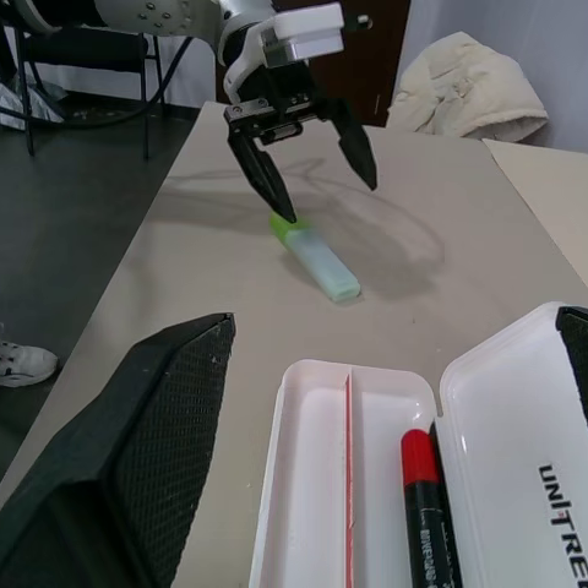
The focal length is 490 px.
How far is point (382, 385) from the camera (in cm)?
30.0
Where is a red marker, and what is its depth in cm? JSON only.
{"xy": [428, 535], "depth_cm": 21.8}
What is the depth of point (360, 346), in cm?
33.6
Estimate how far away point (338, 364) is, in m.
0.30
